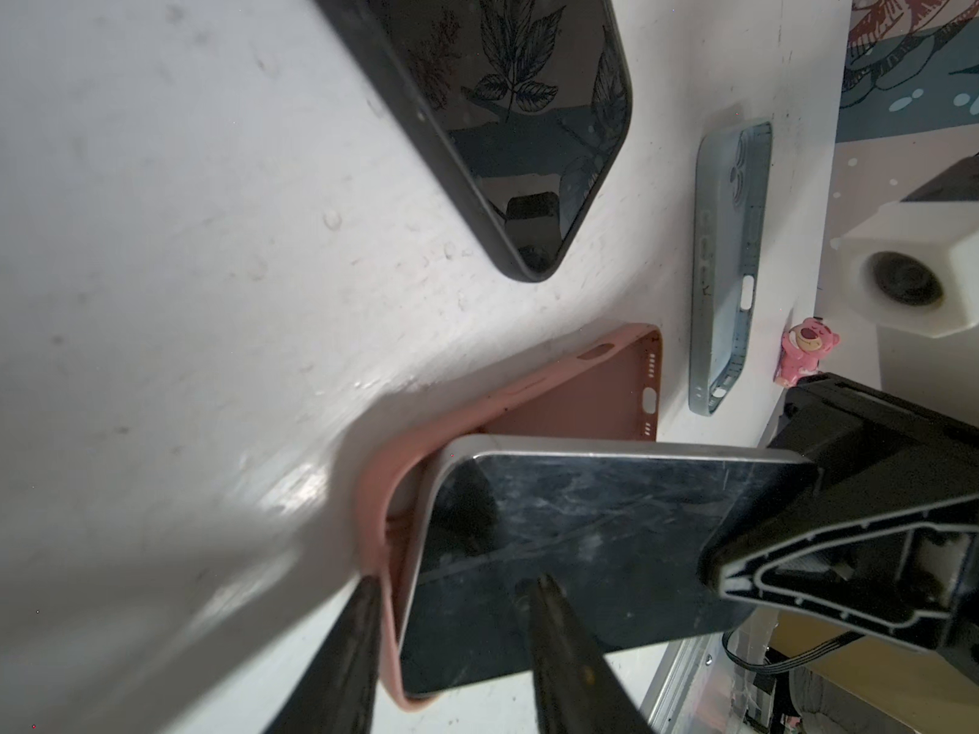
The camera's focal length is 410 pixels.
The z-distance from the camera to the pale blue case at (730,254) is 0.251 m.
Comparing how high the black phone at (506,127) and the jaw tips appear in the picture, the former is higher.
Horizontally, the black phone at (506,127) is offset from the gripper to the right.
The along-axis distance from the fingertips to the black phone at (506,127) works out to 0.048 m.
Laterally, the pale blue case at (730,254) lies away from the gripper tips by 0.170 m right.
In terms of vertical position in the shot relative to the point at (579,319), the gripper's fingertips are further down.
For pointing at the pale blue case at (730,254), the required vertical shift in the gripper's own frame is up.
